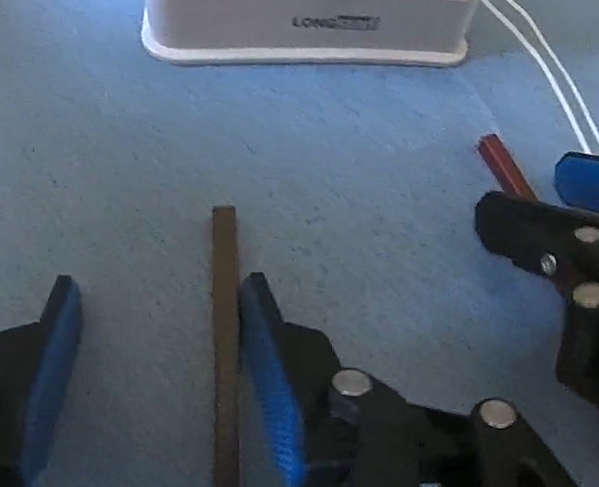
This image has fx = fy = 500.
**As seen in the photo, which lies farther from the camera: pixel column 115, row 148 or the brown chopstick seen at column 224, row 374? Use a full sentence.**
Between pixel column 115, row 148 and the brown chopstick seen at column 224, row 374, the one lying at greater depth is pixel column 115, row 148.

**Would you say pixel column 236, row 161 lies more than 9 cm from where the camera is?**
Yes.

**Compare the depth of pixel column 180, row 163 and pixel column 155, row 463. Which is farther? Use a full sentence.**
Comparing pixel column 155, row 463 and pixel column 180, row 163, the more distant object is pixel column 180, row 163.

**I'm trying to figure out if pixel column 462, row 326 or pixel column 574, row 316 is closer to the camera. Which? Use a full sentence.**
Pixel column 462, row 326 and pixel column 574, row 316 differ in depth, and the closer of them is pixel column 574, row 316.

